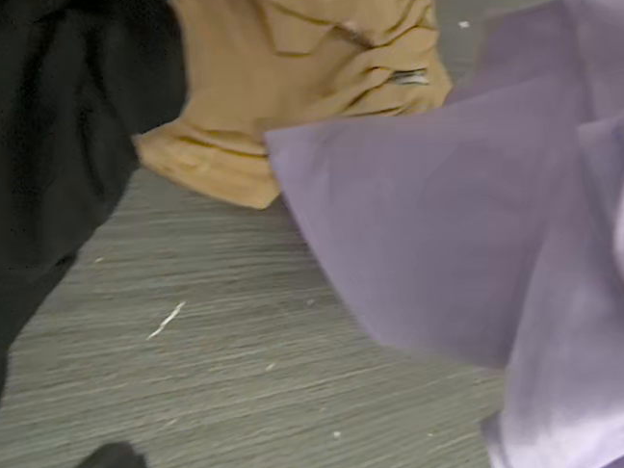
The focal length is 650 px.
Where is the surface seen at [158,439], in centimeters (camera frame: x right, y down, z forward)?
(-6.8, 8.8, 35.1)

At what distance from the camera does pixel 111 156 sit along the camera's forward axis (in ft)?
0.977

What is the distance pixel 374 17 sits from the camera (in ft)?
1.564

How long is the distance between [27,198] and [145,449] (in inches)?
5.24

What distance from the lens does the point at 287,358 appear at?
395 mm

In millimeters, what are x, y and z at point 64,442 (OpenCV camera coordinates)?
(-103, 82, 333)

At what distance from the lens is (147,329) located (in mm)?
362

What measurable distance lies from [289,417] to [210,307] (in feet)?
0.235

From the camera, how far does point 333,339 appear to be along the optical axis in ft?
1.357

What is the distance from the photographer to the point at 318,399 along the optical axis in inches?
15.65

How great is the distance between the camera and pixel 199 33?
405 mm

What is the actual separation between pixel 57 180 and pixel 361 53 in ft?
0.840

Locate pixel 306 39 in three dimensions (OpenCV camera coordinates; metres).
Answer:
(-0.001, -0.128, 0.449)

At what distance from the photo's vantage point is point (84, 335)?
1.138ft

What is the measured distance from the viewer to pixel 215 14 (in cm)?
41.4
